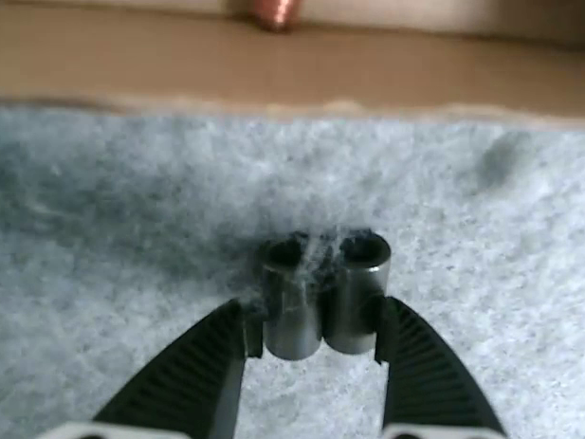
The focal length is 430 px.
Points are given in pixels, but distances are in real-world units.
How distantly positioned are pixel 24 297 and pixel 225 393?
2.24 inches

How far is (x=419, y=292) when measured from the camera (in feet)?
0.40

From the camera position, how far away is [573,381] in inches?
6.32

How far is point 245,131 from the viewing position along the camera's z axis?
0.09 m

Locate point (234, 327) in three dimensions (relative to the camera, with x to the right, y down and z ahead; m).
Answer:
(-0.014, 0.026, 0.105)

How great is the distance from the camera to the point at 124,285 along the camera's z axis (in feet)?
0.35

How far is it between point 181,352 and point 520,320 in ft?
0.34

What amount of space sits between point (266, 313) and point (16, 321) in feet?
0.21

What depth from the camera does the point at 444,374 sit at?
91 mm

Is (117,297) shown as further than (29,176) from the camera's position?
Yes

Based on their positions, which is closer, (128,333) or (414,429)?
(414,429)

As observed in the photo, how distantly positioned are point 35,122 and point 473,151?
88 millimetres

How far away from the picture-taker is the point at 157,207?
0.10 metres

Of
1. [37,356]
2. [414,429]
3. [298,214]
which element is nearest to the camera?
[414,429]

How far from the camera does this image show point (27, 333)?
0.376ft

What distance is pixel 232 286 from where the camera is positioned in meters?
0.11

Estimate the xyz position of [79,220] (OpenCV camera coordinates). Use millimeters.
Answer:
(-46, 0, 95)

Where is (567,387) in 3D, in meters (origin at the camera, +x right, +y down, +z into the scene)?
(0.107, 0.065, 0.163)

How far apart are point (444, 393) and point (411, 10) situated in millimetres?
74

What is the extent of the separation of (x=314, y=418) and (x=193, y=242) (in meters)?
0.09

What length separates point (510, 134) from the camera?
92mm

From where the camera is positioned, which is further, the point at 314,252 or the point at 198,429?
the point at 314,252

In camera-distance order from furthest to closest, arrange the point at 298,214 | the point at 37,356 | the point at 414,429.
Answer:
1. the point at 37,356
2. the point at 298,214
3. the point at 414,429
